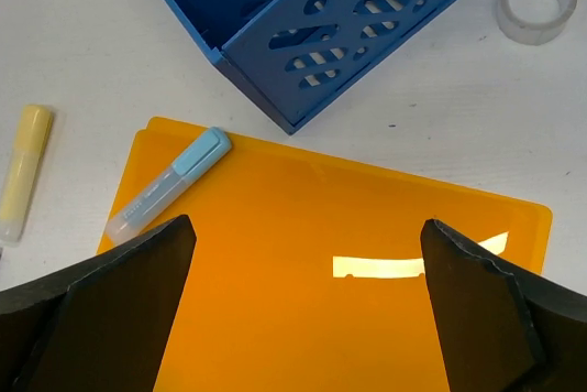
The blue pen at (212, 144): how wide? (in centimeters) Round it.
2 centimeters
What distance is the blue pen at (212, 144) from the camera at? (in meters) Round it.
0.32 meters
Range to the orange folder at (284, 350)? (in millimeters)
293 millimeters
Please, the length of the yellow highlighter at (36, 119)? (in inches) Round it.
5 inches
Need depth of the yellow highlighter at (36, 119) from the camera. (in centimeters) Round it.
37 centimeters
